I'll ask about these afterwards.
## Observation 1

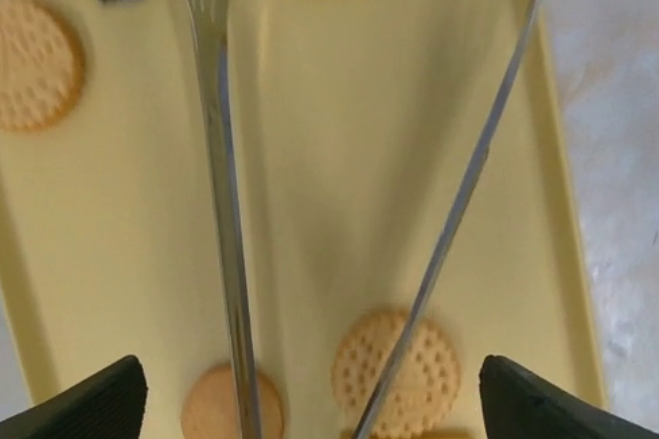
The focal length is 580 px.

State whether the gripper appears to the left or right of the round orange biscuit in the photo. Right
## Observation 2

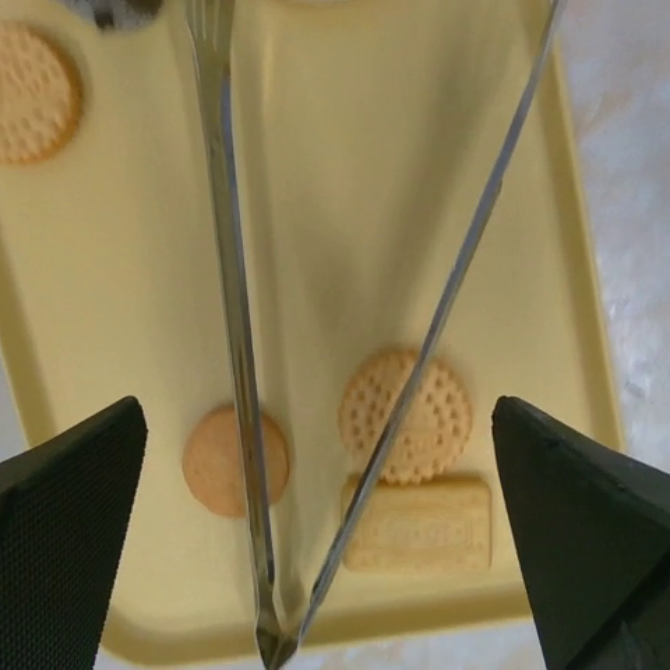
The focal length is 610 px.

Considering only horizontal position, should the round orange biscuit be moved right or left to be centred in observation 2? Right
